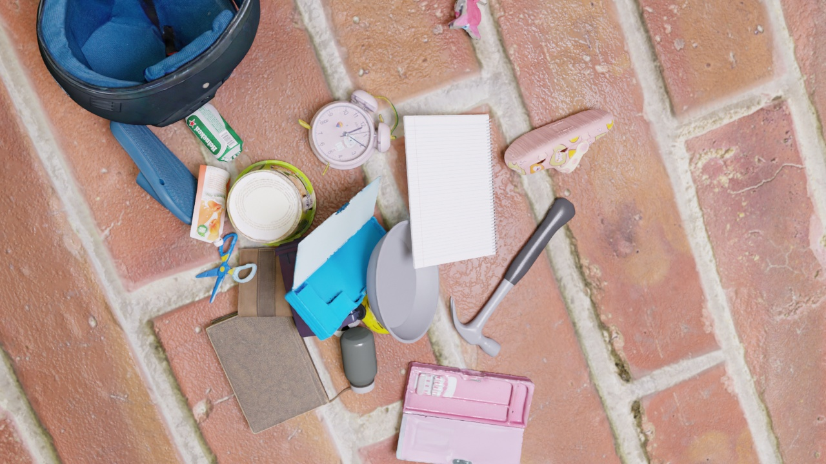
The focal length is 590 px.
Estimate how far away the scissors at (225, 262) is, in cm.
100.5
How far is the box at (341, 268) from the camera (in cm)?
93.1
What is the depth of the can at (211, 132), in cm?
97.7
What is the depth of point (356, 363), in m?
1.005
